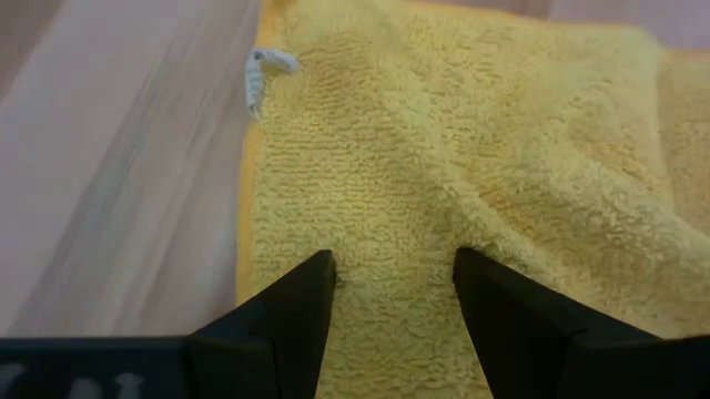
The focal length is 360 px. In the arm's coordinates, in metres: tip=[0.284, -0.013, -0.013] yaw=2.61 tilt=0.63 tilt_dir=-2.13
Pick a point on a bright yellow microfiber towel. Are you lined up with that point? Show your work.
Bright yellow microfiber towel: pixel (494, 132)
Going straight down, the gripper lands at: (391, 266)
Gap right in the image ≈ 0.032 m
Gap up in the image ≈ 0.040 m
Image right, in the arm's axes = (cos(yaw), sin(yaw)) = (cos(2.61), sin(2.61)) = (-0.862, 0.507)
Image up, in the arm's axes = (-sin(yaw), cos(yaw)) = (-0.507, -0.862)
Move = gap right × image right + gap up × image up = 0.032 × (-0.862, 0.507) + 0.040 × (-0.507, -0.862) = (-0.048, -0.018) m
Target = tip + move = (0.284, -0.013) + (-0.048, -0.018) = (0.236, -0.031) m
Length of the move = √((-0.048)² + (-0.018)²) = 0.051 m
Lined up (within 0.02 m)? 0.051 ≥ 0.02, so no
